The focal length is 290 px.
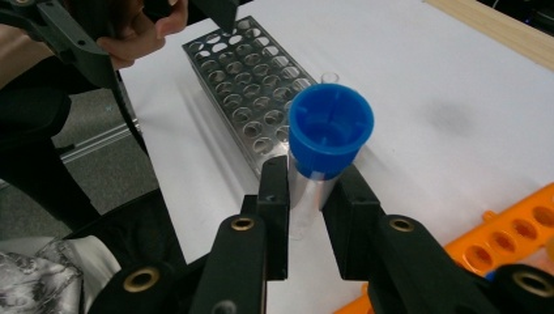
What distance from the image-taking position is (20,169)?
414mm

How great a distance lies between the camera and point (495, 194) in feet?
0.933

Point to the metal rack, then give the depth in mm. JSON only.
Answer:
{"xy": [242, 72], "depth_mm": 319}

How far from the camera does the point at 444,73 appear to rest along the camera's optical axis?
382mm

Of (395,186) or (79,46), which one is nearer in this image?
(79,46)

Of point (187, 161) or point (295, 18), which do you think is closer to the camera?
point (187, 161)

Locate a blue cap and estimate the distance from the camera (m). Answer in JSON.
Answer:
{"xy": [331, 131], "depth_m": 0.073}

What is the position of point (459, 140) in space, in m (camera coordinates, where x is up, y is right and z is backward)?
(0.019, 0.209, -0.323)

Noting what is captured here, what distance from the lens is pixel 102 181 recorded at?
3.845 ft

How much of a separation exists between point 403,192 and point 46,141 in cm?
49.9

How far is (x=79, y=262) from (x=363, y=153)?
0.390m

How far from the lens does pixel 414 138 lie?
1.092 ft

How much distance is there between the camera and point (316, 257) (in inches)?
10.76

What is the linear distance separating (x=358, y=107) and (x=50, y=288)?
0.402 meters

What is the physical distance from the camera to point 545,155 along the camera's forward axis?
0.300m

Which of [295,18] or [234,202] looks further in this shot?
[295,18]

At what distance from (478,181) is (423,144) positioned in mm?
65

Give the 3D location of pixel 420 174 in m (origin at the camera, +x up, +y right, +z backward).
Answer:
(-0.019, 0.155, -0.307)

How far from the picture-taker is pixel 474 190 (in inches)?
11.39
